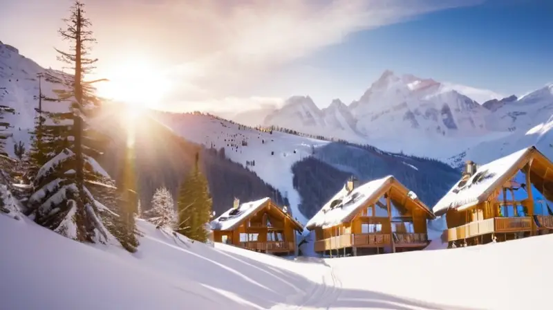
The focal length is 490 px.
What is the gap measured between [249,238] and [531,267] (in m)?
40.6

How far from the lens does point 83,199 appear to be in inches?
592

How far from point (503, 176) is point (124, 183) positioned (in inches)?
1102

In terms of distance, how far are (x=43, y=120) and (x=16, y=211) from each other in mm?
5247

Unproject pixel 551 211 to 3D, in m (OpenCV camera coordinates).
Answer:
(22.43, 4.60, 39.66)

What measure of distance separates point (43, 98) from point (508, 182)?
3513 cm

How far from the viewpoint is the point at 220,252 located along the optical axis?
86.2 ft

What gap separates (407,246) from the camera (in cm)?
4522

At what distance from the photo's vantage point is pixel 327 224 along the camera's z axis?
157 ft

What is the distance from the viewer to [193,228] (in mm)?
36312

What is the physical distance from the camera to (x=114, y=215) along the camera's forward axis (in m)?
16.6

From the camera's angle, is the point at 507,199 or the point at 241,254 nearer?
the point at 241,254

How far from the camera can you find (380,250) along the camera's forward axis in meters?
46.3

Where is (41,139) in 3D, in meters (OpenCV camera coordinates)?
(-7.85, -0.52, 16.20)

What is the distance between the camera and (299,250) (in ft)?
200

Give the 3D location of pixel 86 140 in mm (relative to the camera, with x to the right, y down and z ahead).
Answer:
(-6285, -468, 16031)

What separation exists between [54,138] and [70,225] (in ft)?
10.7

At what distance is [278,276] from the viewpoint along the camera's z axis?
23250 mm

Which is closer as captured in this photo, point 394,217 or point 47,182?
point 47,182

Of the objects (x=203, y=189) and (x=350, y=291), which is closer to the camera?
(x=350, y=291)

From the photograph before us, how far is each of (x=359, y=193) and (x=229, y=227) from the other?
14858mm

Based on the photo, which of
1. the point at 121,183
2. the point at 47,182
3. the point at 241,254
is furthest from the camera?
the point at 241,254

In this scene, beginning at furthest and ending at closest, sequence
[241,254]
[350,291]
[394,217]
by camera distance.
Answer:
[394,217] → [241,254] → [350,291]
